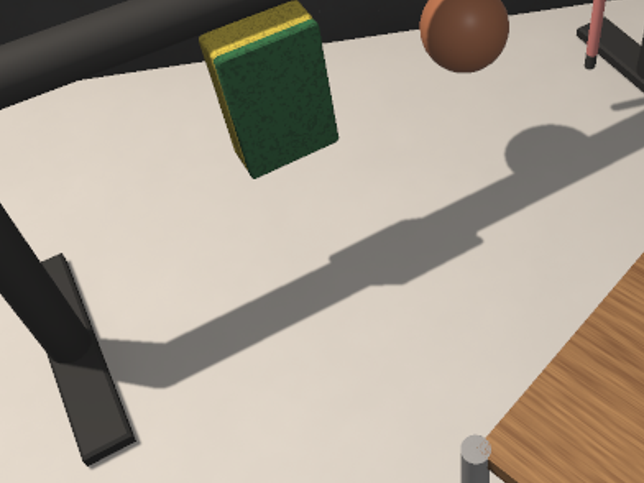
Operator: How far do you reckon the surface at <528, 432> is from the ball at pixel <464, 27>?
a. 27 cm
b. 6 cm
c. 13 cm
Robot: a. 27 cm
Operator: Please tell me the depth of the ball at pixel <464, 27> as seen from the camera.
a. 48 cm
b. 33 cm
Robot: a. 48 cm
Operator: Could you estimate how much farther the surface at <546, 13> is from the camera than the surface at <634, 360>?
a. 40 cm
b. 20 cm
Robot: a. 40 cm
